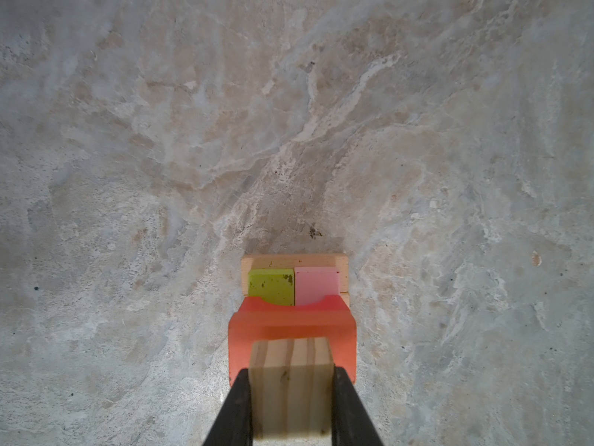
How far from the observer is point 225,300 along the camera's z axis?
7.29 inches

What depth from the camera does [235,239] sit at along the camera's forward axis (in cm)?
18.5

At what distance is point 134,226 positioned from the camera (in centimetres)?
18.1

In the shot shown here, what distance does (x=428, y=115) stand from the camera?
7.47 inches

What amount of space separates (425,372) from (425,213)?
118 millimetres

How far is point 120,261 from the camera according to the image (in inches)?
7.13

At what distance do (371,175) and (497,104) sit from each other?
0.10 metres

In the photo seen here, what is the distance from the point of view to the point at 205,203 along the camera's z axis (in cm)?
18.3

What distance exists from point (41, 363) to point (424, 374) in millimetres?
297

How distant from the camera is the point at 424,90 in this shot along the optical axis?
0.621 ft

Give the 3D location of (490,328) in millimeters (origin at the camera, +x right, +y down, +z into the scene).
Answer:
(154, 79, 196)

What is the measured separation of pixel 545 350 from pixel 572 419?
64mm

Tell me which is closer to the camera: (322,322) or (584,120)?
(322,322)

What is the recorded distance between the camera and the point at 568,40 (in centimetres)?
19.4

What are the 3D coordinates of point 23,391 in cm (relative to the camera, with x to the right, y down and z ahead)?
(-21.0, 12.0, 18.0)

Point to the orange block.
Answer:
(292, 327)

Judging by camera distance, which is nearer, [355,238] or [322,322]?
[322,322]

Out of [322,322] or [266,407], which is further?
[322,322]
